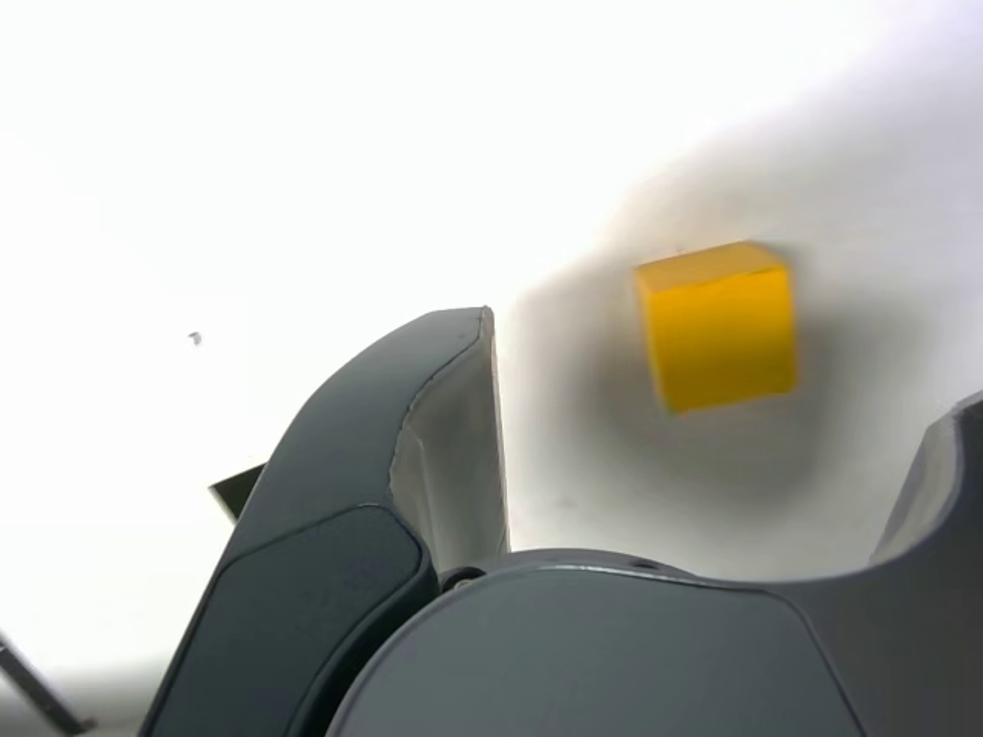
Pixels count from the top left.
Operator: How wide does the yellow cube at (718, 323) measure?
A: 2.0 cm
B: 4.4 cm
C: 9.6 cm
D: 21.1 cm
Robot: B
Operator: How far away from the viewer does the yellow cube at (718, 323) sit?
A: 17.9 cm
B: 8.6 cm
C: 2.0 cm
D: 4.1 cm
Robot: A
